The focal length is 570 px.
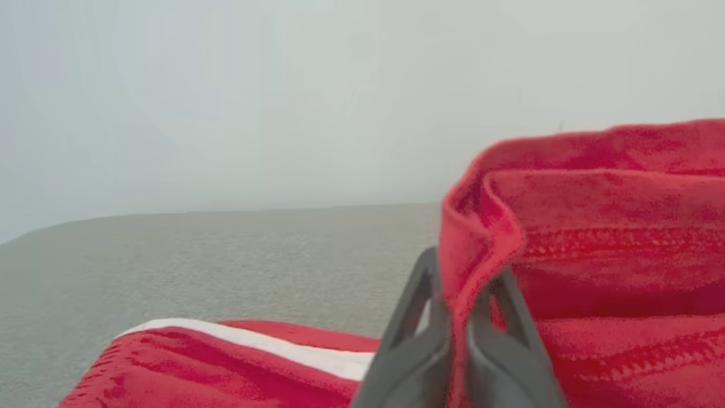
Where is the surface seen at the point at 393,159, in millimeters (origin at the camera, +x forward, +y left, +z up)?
(591, -33, 45)

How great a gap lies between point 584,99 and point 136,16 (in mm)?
466

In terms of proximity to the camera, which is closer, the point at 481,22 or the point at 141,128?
the point at 481,22

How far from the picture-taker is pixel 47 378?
1.108 feet

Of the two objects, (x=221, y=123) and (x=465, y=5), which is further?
(x=221, y=123)

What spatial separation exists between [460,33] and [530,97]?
0.279 feet

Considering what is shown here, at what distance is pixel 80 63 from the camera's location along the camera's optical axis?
2.305ft

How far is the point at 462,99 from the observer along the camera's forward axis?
0.54m

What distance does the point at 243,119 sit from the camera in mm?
647

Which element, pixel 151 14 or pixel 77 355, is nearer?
pixel 77 355

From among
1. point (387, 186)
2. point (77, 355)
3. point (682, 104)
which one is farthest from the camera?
point (387, 186)

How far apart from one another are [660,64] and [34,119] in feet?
2.33

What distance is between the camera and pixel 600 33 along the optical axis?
0.46 metres

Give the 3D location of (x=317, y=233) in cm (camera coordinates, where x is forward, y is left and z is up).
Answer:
(42.6, 3.1, -2.2)

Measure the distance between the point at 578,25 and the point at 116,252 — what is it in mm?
423

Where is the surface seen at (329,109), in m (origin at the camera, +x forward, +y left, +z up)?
(0.600, 0.031, 0.096)

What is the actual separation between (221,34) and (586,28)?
36.2cm

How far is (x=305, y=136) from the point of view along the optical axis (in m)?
0.62

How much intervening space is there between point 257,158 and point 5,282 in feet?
0.85

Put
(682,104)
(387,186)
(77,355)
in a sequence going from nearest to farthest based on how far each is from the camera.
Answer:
1. (77,355)
2. (682,104)
3. (387,186)

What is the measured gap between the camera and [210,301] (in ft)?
1.20

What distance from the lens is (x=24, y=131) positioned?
0.78m

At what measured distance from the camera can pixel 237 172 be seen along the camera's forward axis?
0.68 metres
